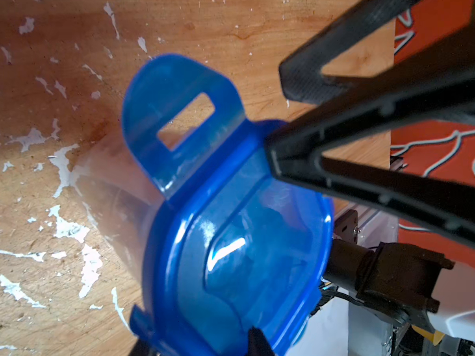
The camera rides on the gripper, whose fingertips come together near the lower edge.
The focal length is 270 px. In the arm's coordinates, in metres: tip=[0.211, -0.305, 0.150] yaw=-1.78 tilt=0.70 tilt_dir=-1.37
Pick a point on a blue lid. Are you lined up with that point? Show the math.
Blue lid: at (236, 255)
Spot straight below the gripper: (202, 342)
Gap right in the picture ≈ 0.013 m
Gap up in the picture ≈ 0.029 m
Picture right, in the arm's axes = (cos(yaw), sin(yaw)) = (cos(-1.78), sin(-1.78)) = (-0.208, -0.978)
Picture up, in the arm's axes = (-sin(yaw), cos(yaw)) = (0.978, -0.208)
Move = gap right × picture right + gap up × picture up = 0.013 × (-0.208, -0.978) + 0.029 × (0.978, -0.208) = (0.026, -0.019) m
New position = tip + move = (0.211, -0.305) + (0.026, -0.019) = (0.237, -0.324) m
Distance to move = √(0.026² + (-0.019)²) = 0.032 m
Lined up (within 0.02 m)? 0.032 ≥ 0.02, so no
